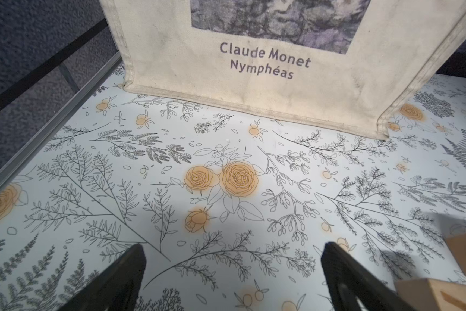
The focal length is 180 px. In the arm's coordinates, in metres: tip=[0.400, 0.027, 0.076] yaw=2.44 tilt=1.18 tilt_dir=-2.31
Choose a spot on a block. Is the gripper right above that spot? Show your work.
Block: pixel (428, 294)
Going straight down, the gripper lands at: (225, 271)
Offset right in the image ≈ 0.136 m
Offset up in the image ≈ -0.016 m
Image right, in the arm's axes = (cos(yaw), sin(yaw)) = (cos(2.44), sin(2.44)) = (-0.764, 0.645)
Image up, in the arm's axes = (-sin(yaw), cos(yaw)) = (-0.645, -0.764)
Move = offset right × image right + offset up × image up = 0.136 × (-0.764, 0.645) + (-0.016) × (-0.645, -0.764) = (-0.094, 0.100) m
New position = tip + move = (0.400, 0.027) + (-0.094, 0.100) = (0.306, 0.127) m
Distance to move = √((-0.094)² + 0.100²) = 0.137 m
Lined up (within 0.02 m)? 0.137 ≥ 0.02, so no
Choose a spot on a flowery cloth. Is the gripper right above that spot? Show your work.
Flowery cloth: pixel (233, 191)
Going straight down, the gripper lands at: (225, 271)
Offset right in the image ≈ 0.007 m
Offset up in the image ≈ 0.063 m
Image right, in the arm's axes = (cos(yaw), sin(yaw)) = (cos(2.44), sin(2.44)) = (-0.764, 0.645)
Image up, in the arm's axes = (-sin(yaw), cos(yaw)) = (-0.645, -0.764)
Move = offset right × image right + offset up × image up = 0.007 × (-0.764, 0.645) + 0.063 × (-0.645, -0.764) = (-0.046, -0.044) m
New position = tip + move = (0.400, 0.027) + (-0.046, -0.044) = (0.354, -0.017) m
Distance to move = √((-0.046)² + (-0.044)²) = 0.064 m
Lined up (within 0.02 m)? 0.064 ≥ 0.02, so no
